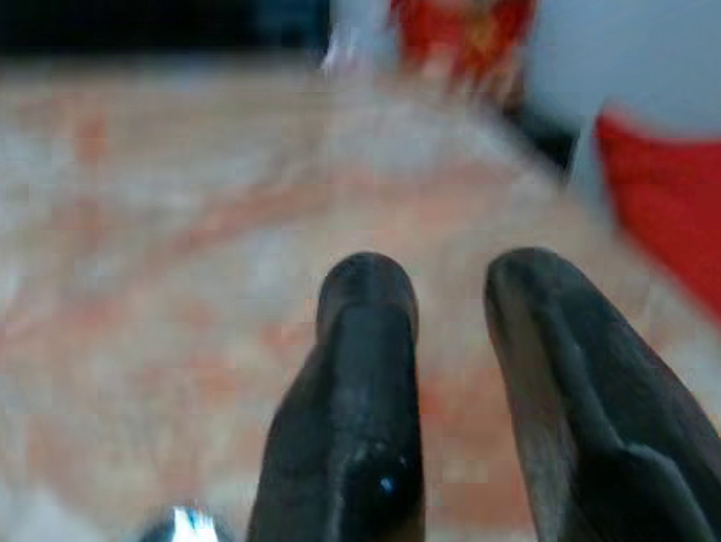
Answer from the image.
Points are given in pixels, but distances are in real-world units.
How much distance lies between pixel 408,69 and pixel 181,250, point to point? Answer: 55.5 centimeters
Distance from pixel 40,409 to pixel 644,368? Answer: 23.1 centimeters
Let me know the depth of pixel 181,250. Answer: 32.7 centimeters
Of the two, pixel 277,222 and pixel 644,368, which is closest to the camera? Answer: pixel 644,368
Pixel 611,134 is further than pixel 40,409 by how much? Answer: 65.5 centimeters
